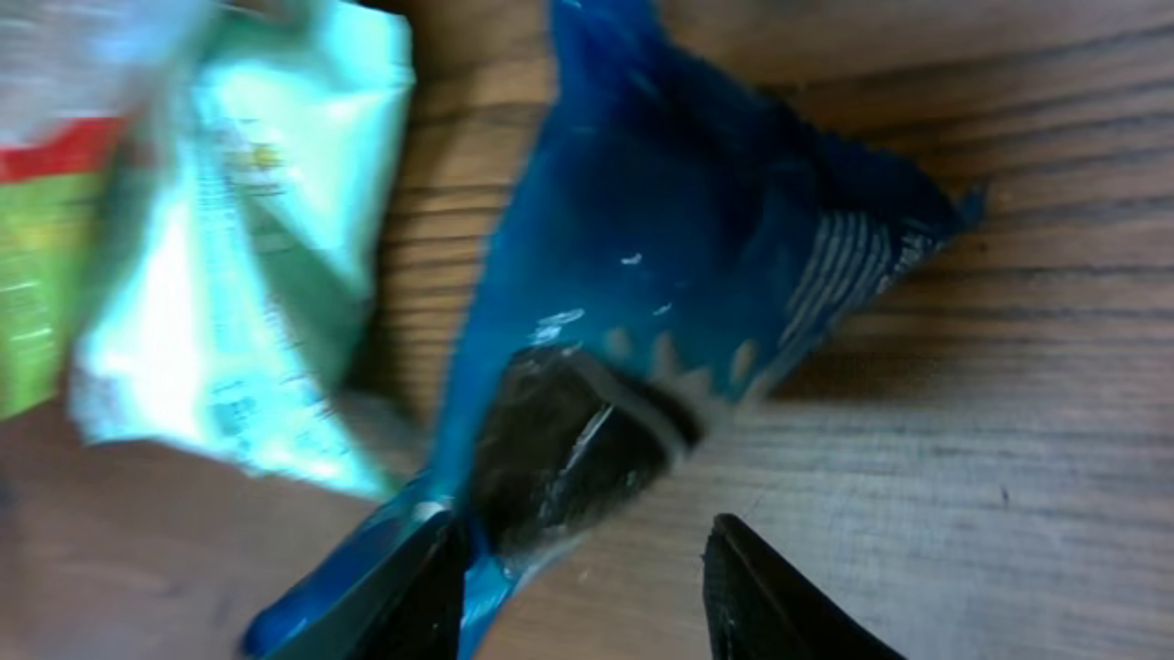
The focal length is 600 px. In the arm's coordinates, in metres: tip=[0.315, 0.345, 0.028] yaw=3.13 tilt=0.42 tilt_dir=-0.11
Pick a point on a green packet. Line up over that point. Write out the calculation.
Green packet: pixel (263, 147)
Going straight down, the gripper lands at: (580, 545)
Offset right in the picture ≈ -0.062 m
Offset up in the picture ≈ 0.058 m
Picture right, in the arm's axes = (cos(yaw), sin(yaw)) = (cos(3.13), sin(3.13)) = (-1.000, 0.012)
Picture up, in the arm's axes = (-sin(yaw), cos(yaw)) = (-0.012, -1.000)
Move = offset right · picture right + offset up · picture up = -0.062 · (-1.000, 0.012) + 0.058 · (-0.012, -1.000) = (0.061, -0.059) m
Target = tip + move = (0.315, 0.345) + (0.061, -0.059) = (0.376, 0.286) m
Distance to move = √(0.061² + (-0.059)²) = 0.085 m
Lined up to begin with (within 0.02 m)? 0.085 ≥ 0.02, so no
